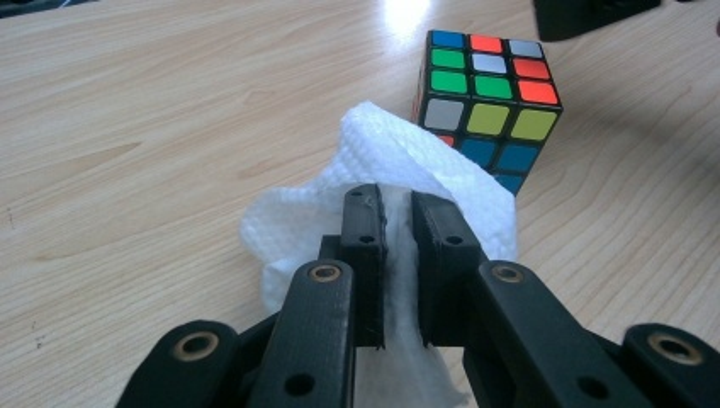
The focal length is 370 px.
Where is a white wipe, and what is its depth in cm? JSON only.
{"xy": [391, 155], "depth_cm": 9.8}
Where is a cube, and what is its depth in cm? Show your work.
Position in the image: (488, 106)
Edges: (423, 60), (550, 131)
Span in pixels = sqrt((550 - 423)**2 + (131 - 60)**2) = 145 px
Actual span ~ 6.2 cm
Depth = focal length * actual span / span in pixels = 370 * 6.2 / 145 = 15.8 cm
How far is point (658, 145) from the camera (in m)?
0.22
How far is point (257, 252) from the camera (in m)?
0.14
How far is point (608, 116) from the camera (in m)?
0.24
